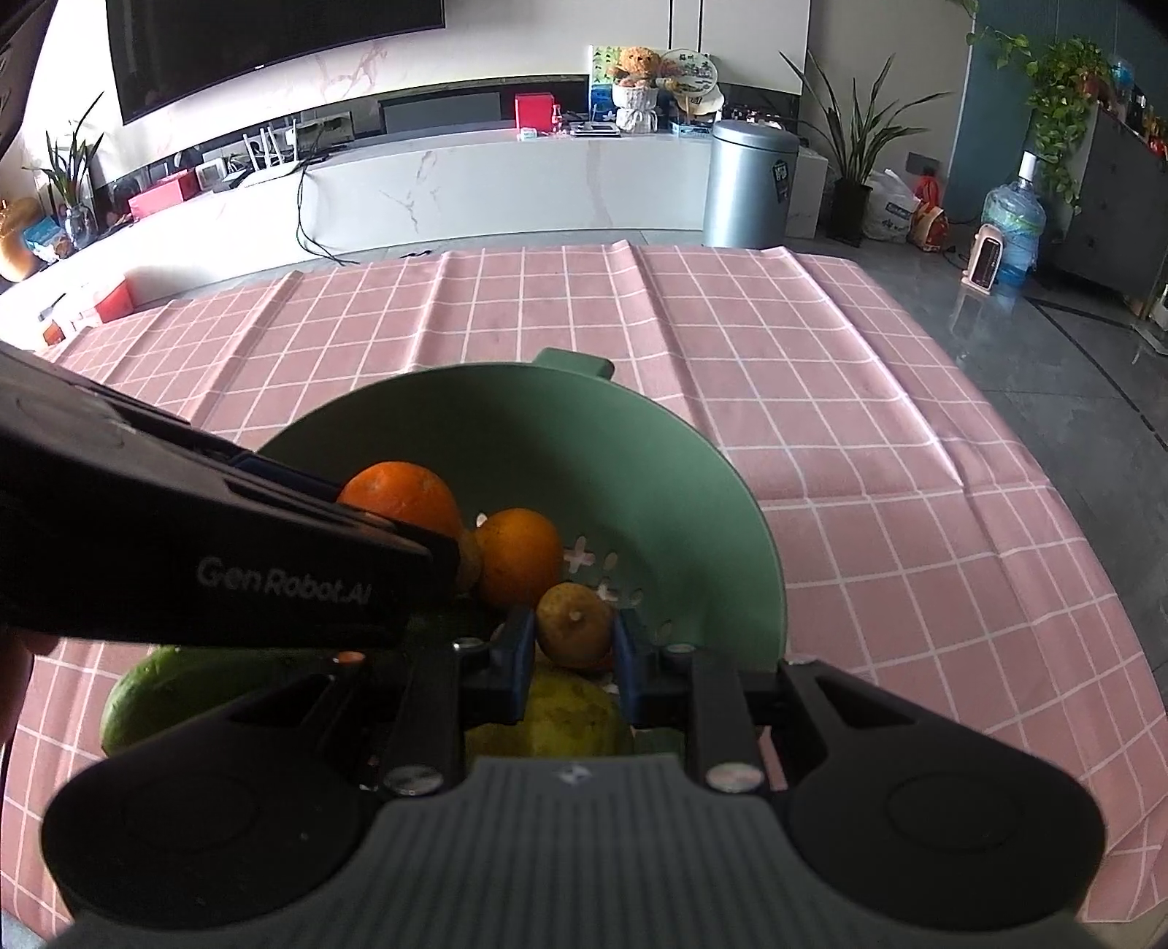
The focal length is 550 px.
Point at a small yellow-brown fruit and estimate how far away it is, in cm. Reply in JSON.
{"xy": [574, 623], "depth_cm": 13.7}
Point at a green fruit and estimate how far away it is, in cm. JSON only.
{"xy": [157, 687], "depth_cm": 8.8}
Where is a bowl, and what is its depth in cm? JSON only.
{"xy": [510, 431], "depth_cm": 22.6}
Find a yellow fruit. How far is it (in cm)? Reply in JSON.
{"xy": [544, 718], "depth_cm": 13.8}
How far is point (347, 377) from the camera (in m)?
0.346
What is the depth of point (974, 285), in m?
1.468
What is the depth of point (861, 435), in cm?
30.5
